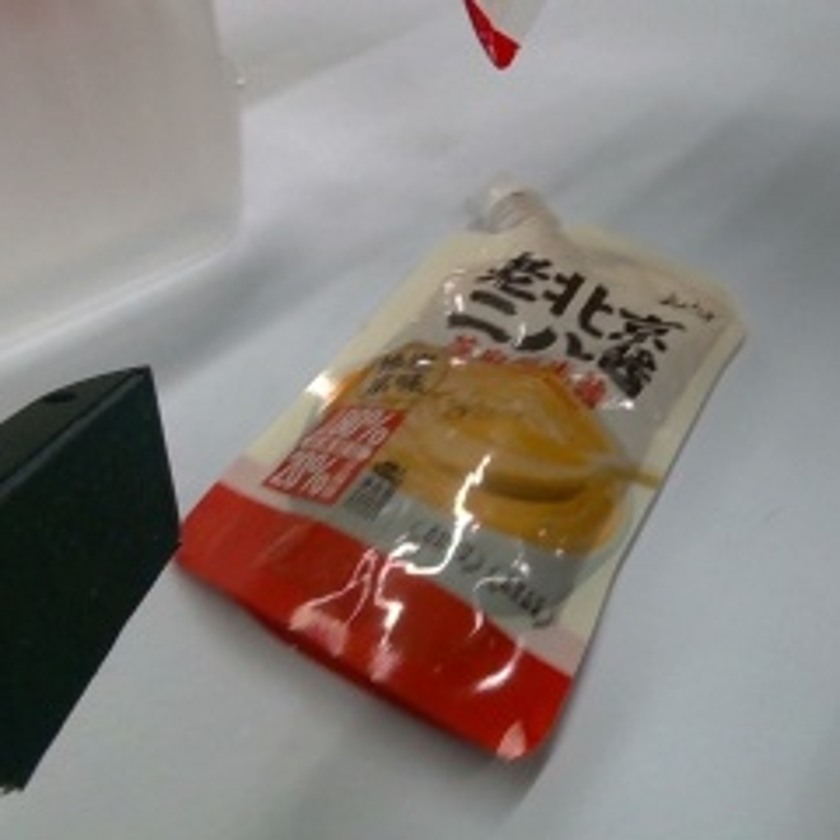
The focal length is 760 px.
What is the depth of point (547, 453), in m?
0.174
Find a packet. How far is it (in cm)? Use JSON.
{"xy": [418, 526], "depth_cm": 15.7}
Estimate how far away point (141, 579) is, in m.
0.086
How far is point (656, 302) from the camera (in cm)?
22.0
